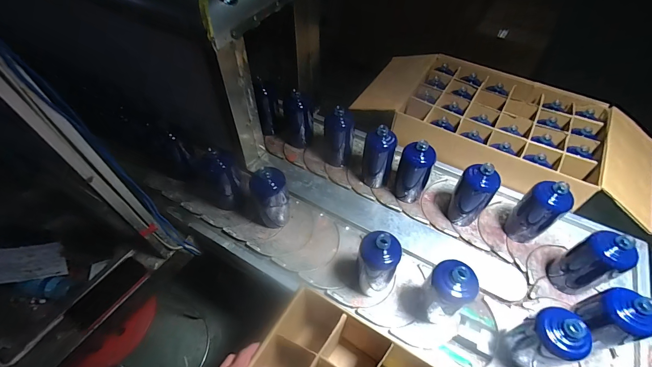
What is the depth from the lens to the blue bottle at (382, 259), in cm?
63.9
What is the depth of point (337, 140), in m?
0.839
